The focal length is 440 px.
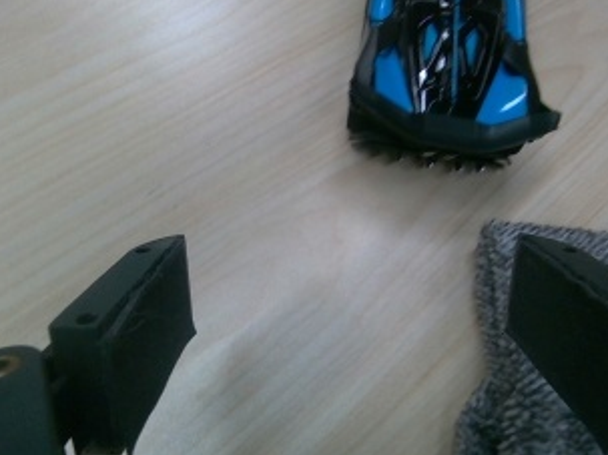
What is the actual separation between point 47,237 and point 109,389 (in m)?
0.116

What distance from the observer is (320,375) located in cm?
13.7

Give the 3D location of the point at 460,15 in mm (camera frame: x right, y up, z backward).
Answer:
(57, 77, -158)

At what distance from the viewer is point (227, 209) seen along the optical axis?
0.531 feet

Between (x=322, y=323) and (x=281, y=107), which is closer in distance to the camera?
(x=322, y=323)

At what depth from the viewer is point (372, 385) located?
13.5cm

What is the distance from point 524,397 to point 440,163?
94 mm

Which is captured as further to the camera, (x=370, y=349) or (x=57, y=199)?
(x=57, y=199)

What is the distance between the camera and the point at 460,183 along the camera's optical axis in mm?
167

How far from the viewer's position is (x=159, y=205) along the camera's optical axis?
6.39 inches

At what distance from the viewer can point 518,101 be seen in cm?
14.4

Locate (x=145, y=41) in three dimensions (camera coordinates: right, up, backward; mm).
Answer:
(-72, 85, -199)

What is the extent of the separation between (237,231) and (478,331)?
0.293ft

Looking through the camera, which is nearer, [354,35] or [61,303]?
[61,303]

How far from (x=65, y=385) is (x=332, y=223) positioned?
11.1 centimetres

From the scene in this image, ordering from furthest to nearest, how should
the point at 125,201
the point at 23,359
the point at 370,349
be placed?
the point at 125,201, the point at 370,349, the point at 23,359

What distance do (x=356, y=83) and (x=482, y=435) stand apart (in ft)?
0.384

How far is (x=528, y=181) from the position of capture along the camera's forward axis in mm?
168

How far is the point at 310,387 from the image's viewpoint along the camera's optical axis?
0.443 ft

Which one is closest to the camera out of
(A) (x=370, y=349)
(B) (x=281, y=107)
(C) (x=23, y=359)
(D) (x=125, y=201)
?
(C) (x=23, y=359)

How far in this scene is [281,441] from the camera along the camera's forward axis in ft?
0.421

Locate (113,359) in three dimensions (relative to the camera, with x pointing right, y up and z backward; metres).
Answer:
(-0.027, -0.019, -0.062)

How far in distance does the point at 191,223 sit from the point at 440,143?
0.091 metres
